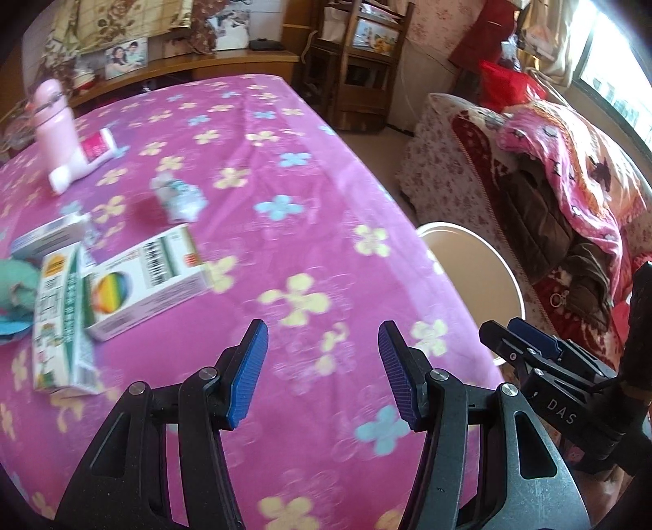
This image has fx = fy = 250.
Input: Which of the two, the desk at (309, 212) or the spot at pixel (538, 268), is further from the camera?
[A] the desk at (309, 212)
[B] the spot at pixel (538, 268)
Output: B
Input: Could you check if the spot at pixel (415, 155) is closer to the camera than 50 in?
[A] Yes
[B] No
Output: A
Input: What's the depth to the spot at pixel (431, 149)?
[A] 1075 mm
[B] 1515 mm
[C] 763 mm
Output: C
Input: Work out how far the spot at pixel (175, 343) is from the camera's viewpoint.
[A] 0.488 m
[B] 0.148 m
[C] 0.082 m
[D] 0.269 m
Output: B
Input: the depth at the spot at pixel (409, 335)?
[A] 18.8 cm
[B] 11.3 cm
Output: A
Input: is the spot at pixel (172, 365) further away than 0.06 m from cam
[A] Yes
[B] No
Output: A
